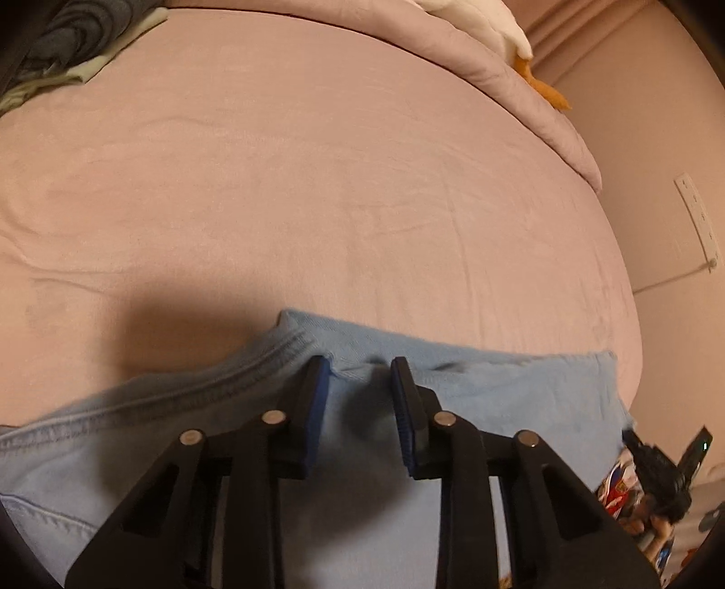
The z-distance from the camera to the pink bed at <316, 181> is 14.8 centimeters.
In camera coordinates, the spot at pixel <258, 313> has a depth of 11.1 centimeters.
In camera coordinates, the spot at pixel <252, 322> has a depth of 10.8 centimeters.
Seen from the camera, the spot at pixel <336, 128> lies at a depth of 17.2 centimeters.
